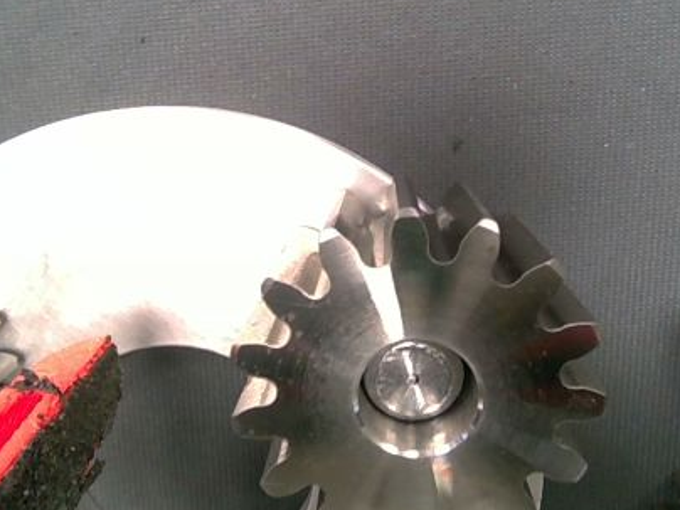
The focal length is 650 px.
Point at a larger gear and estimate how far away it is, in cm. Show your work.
Pixel: (419, 386)
Edges: (306, 487), (556, 264)
Span in pixels = √((556 - 306)² + (487 - 264)²) = 335 px
Actual span ≈ 4.5 cm
Depth = focal length × actual span / span in pixels = 650 × 4.5 / 335 = 8.7 cm
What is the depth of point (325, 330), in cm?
8.3
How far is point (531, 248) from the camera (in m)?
0.09
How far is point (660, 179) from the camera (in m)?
0.12
